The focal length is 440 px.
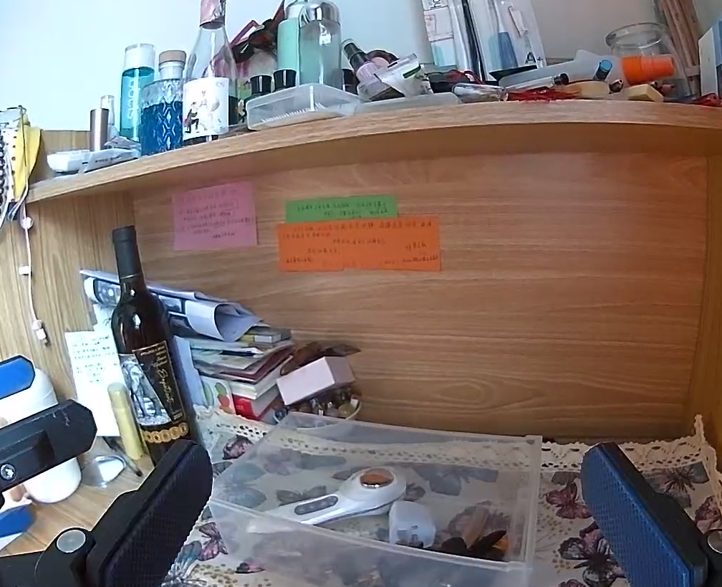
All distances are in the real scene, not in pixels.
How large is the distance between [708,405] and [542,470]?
20.2 cm

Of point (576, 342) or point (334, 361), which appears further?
point (334, 361)

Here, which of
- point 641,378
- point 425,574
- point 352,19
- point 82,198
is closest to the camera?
point 425,574

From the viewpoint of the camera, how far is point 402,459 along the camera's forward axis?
18.41 inches

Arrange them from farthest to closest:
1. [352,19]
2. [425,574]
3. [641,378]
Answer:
1. [352,19]
2. [641,378]
3. [425,574]

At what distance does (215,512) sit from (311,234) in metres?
0.345

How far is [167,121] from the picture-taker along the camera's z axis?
1.226 ft

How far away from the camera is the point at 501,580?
0.224 m

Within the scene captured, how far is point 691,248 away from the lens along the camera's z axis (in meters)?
0.393

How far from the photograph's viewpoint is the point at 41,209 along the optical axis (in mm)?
460

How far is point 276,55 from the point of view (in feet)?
1.447

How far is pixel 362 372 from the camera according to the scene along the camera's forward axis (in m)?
0.565

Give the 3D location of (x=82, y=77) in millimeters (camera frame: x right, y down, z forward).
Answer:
(-531, -412, 640)

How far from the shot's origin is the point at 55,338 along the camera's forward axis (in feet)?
1.595

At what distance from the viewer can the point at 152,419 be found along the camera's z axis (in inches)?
17.54

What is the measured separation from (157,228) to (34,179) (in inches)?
9.00

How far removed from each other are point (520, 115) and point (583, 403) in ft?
1.238

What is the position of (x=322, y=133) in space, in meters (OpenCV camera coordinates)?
(-0.027, -0.109, 0.287)

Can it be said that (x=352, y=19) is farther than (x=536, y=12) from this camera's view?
Yes

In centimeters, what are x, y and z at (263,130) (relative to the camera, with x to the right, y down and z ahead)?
(-7.2, -11.8, 30.0)

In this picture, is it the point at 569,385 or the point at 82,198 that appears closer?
the point at 569,385

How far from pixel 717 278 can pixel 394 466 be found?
41.2 centimetres

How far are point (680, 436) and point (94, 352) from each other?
2.489ft
